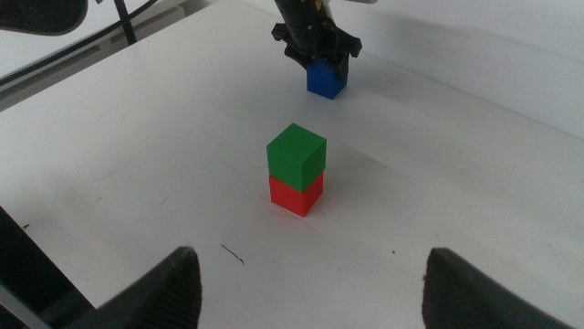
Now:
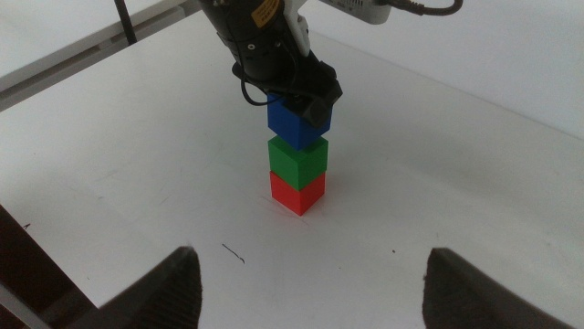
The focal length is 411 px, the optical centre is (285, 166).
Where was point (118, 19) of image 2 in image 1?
[117, 19]
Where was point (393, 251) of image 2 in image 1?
[393, 252]
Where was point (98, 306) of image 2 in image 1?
[96, 307]
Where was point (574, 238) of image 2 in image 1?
[575, 238]
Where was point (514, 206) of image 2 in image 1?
[514, 206]
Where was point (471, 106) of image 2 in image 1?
[471, 106]
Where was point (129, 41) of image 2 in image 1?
[128, 41]
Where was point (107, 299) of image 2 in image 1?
[105, 300]
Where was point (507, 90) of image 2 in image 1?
[508, 90]
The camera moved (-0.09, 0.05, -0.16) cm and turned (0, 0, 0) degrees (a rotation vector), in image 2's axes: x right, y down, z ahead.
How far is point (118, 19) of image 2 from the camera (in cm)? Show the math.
Match in image 1: (117, 19)
Lens distortion: small
Corrected for the turn = (117, 19) rotated by (0, 0, 0) degrees = (117, 19)
Shift in x = 117 - 118 = -1 px, too small to triangulate
Depth by eye ≈ 88.8 cm
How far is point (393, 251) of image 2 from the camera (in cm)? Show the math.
Match in image 1: (393, 252)
Lens distortion: small
Corrected for the turn = (393, 252) rotated by (0, 0, 0) degrees = (393, 252)
Shift in y = 252 - 251 = 1 px, too small to triangulate
Depth by eye ≈ 48.3 cm
